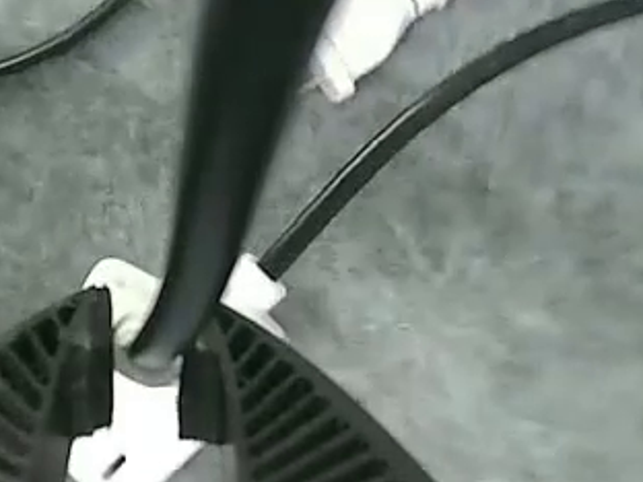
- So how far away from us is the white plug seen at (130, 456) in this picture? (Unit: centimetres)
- The depth is 18.3 centimetres.
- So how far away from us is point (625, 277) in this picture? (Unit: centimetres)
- The depth is 20.3 centimetres.
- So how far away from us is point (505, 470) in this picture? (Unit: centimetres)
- The depth is 20.6 centimetres.
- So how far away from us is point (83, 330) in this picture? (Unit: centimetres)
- The depth is 11.8 centimetres.
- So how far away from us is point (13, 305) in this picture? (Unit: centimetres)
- The depth is 20.1 centimetres.
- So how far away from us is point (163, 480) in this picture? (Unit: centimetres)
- The depth is 20.5 centimetres.
